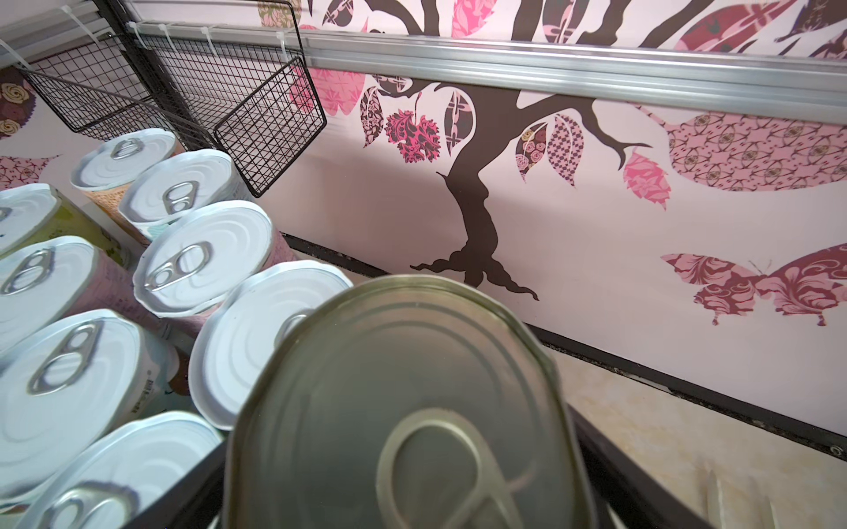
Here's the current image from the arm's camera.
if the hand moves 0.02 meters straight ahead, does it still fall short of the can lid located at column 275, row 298 yep
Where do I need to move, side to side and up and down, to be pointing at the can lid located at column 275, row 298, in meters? left: 0.064; up: 0.004
